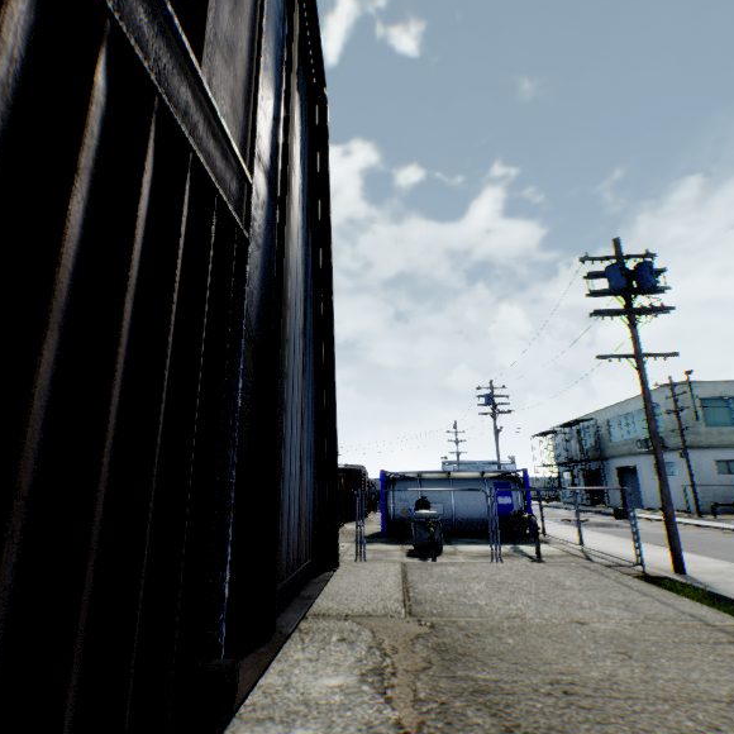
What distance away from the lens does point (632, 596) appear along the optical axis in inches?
260

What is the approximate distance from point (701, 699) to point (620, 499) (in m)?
44.3

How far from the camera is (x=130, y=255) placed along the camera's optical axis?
242cm

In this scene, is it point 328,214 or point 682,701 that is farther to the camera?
point 328,214

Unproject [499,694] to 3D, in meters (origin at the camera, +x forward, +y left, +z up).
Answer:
(3.50, -1.16, -2.88)

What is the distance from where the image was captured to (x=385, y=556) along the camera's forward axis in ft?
44.0

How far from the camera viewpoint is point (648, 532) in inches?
850

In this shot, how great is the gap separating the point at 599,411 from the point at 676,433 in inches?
466

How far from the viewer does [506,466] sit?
6481 centimetres

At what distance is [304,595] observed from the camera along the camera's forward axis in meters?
6.53

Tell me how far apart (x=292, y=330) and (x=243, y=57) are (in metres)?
3.81

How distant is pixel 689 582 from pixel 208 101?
1317cm

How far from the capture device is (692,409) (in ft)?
105

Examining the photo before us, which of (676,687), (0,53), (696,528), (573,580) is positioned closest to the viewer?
(0,53)

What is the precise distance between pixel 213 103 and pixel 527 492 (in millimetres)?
19176

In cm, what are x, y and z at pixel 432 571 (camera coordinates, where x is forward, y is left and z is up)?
(858, -138, -439)

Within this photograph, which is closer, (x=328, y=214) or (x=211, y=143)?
(x=211, y=143)

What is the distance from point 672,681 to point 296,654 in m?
3.66

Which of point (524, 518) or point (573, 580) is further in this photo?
point (524, 518)

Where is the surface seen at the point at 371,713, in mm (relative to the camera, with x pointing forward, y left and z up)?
(3191, -32, -2806)

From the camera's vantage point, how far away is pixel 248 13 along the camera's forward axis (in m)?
4.88

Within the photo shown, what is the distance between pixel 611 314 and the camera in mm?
12900

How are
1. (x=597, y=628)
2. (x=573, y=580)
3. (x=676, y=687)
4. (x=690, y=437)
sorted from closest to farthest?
(x=676, y=687), (x=597, y=628), (x=573, y=580), (x=690, y=437)
